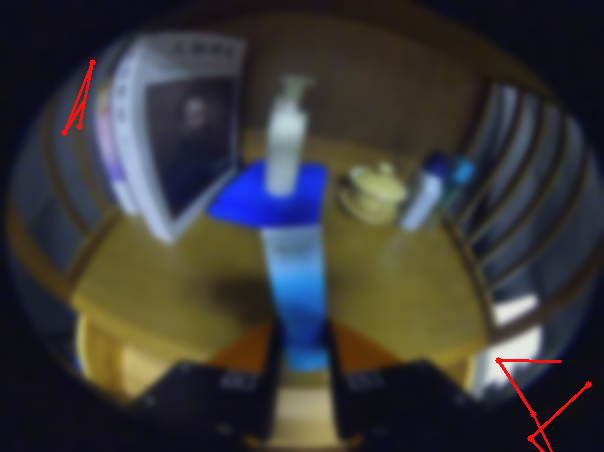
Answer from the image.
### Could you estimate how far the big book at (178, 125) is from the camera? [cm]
14.3

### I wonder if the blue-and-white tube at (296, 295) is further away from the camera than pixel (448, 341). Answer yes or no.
no

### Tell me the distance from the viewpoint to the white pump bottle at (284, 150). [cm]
22.0

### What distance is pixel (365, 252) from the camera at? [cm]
23.8

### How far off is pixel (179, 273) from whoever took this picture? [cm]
17.8

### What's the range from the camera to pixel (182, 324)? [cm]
14.0

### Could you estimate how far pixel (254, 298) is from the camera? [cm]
17.4

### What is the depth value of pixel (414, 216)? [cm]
25.3

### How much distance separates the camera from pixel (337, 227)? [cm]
26.3

